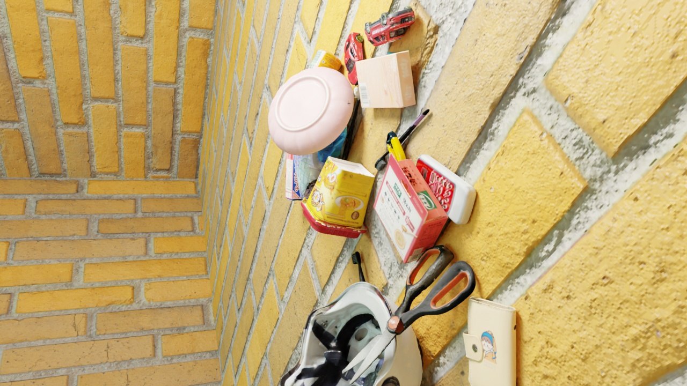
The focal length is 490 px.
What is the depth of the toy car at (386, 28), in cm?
79.7
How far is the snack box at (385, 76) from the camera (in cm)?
82.7
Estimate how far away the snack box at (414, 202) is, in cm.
71.0
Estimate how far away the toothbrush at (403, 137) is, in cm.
80.6
